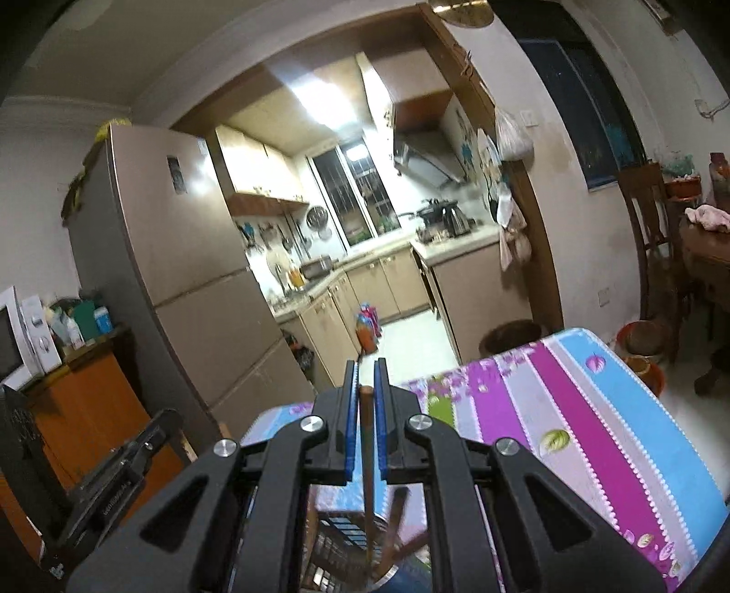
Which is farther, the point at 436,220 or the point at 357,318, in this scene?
the point at 357,318

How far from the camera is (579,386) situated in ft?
1.055

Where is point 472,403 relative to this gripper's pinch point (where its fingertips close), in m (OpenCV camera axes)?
(0.173, 0.131, 0.287)

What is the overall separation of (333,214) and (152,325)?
2.941 metres

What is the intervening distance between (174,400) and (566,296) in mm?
1759

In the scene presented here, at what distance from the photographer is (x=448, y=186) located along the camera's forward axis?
89.51 inches

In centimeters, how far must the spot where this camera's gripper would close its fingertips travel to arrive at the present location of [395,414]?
4.5

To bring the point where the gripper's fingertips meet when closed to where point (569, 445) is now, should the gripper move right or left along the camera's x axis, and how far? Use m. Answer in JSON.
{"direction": "right", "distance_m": 0.252}

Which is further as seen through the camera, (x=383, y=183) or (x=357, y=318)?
(x=383, y=183)

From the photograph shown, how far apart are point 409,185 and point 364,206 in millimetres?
614

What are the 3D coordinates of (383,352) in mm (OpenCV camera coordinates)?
(154, 459, 2520)

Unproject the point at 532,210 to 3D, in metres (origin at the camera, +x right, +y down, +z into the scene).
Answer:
(0.765, -0.423, 1.085)

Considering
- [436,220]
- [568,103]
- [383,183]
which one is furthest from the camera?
[383,183]

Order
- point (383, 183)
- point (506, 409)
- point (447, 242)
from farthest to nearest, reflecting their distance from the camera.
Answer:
point (383, 183) > point (447, 242) > point (506, 409)

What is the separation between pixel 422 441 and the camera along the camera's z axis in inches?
2.76

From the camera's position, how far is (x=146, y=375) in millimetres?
757

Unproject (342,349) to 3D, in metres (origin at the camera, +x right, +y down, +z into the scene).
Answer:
(-0.185, 0.368, 2.133)

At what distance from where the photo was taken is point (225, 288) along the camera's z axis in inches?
38.20

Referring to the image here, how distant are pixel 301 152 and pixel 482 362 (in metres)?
3.460

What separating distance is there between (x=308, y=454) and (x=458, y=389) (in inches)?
17.84

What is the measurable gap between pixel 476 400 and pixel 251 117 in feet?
8.042

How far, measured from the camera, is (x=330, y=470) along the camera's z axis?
0.202 feet

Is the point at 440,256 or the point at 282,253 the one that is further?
the point at 282,253

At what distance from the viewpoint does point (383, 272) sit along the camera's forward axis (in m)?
2.974

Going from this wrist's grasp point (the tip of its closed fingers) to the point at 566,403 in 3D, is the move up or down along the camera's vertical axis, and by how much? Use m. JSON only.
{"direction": "down", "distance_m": 0.111}

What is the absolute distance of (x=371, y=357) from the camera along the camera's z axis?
98.74 inches

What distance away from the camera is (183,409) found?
0.758 m
